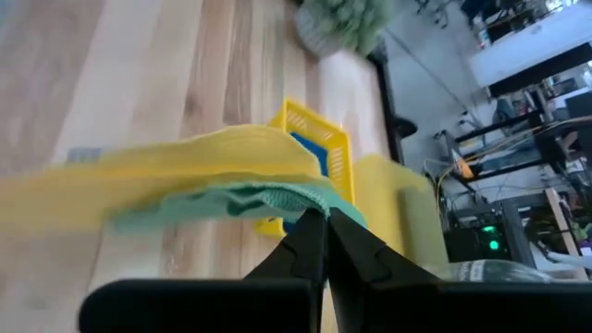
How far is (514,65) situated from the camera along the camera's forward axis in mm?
4641

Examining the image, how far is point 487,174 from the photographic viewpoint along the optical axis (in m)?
3.11

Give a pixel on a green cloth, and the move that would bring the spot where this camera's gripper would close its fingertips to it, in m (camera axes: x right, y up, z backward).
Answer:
(253, 199), offset (-0.027, 0.006, -0.008)

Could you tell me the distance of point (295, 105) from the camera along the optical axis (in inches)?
13.20

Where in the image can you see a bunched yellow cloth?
[176, 172]

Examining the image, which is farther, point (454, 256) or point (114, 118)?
point (454, 256)

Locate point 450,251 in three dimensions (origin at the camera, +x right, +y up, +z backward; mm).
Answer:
(1376, -737, -2654)

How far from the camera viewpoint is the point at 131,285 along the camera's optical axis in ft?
0.12

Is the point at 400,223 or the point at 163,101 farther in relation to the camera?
the point at 400,223

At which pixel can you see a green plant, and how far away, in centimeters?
(347, 20), 41.3 centimeters

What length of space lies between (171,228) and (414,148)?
297.5 centimetres

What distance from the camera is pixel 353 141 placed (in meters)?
0.51

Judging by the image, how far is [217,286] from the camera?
35 millimetres

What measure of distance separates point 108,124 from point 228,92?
0.454 ft

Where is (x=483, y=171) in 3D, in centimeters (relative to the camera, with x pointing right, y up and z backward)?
(197.8, -3.7, -315.3)

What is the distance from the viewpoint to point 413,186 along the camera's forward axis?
1.697 ft

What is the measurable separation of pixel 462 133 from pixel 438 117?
0.52 meters

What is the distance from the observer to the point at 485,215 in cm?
267.8

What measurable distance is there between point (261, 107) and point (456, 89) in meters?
5.13

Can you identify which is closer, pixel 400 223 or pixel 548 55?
pixel 400 223
